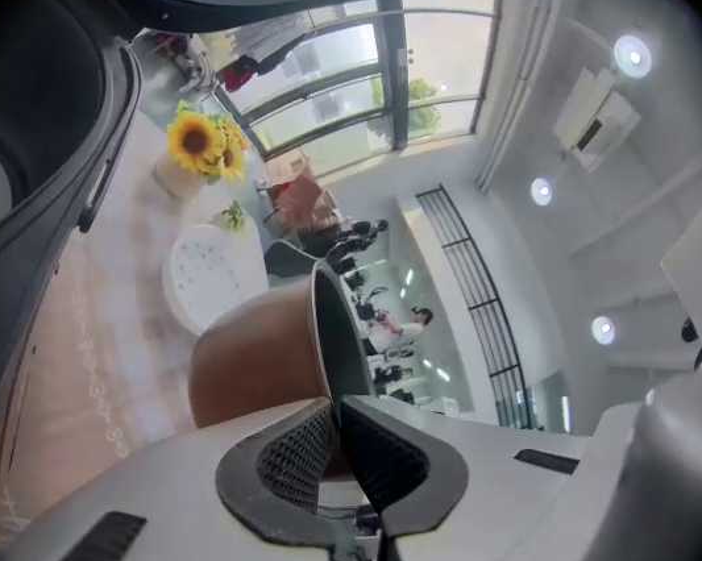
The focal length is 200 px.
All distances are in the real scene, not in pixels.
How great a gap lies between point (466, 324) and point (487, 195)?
3.416 meters

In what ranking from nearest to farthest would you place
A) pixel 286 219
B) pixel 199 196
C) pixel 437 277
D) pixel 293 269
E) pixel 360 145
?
pixel 199 196 < pixel 293 269 < pixel 286 219 < pixel 360 145 < pixel 437 277

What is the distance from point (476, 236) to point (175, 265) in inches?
210.42

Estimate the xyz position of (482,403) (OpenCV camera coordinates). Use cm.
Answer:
(293.5, 258.9, 350.3)

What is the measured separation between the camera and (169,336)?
20.8 cm

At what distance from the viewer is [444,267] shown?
4.260m

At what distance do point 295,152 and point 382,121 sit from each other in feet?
5.452

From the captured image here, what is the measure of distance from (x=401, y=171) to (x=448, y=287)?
8.895 feet

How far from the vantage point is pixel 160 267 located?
226mm

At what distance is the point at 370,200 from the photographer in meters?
4.803

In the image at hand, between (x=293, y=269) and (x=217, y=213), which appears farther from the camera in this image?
(x=293, y=269)

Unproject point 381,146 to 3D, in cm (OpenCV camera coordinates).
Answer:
(65.1, -273.8, 375.6)

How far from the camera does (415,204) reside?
4.700m

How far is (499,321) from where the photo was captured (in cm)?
392.5

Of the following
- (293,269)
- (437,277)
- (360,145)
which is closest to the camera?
(293,269)

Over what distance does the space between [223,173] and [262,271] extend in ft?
1.054

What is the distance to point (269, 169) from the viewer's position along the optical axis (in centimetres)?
307.1

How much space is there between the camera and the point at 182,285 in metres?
0.262

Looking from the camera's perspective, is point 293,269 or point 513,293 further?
point 513,293

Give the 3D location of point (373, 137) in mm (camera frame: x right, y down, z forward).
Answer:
(468, -2760, 3490)

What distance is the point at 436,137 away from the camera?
3747 mm

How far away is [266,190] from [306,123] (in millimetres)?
1415

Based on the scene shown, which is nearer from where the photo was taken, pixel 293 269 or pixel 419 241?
pixel 293 269
